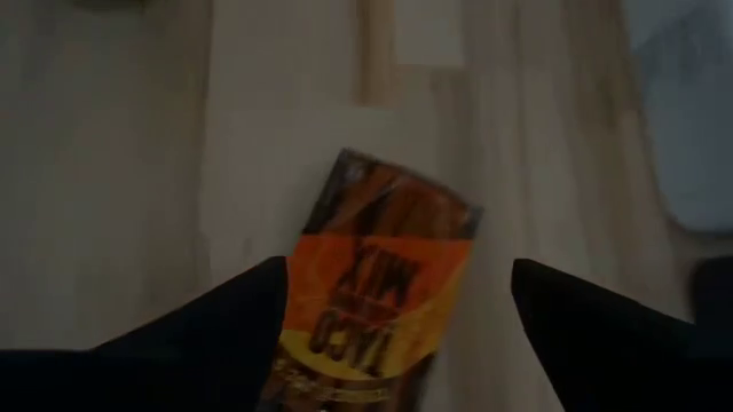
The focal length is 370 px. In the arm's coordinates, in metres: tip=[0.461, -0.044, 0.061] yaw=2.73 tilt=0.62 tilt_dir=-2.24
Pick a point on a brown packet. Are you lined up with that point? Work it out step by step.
Brown packet: at (378, 259)
Spot straight below the gripper: (370, 279)
Offset right in the image ~ 0.003 m
Offset up in the image ~ 0.008 m
Image right, in the arm's axes = (cos(yaw), sin(yaw)) = (cos(2.73), sin(2.73)) = (-0.916, 0.400)
Image up, in the arm's axes = (-sin(yaw), cos(yaw)) = (-0.400, -0.916)
Move = offset right * image right + offset up * image up = 0.003 * (-0.916, 0.400) + 0.008 * (-0.400, -0.916) = (-0.006, -0.006) m
Target = tip + move = (0.461, -0.044) + (-0.006, -0.006) = (0.455, -0.050) m
Distance to move = sqrt((-0.006)**2 + (-0.006)**2) = 0.008 m
Lined up (within 0.02 m)? 0.008 < 0.02, so yes
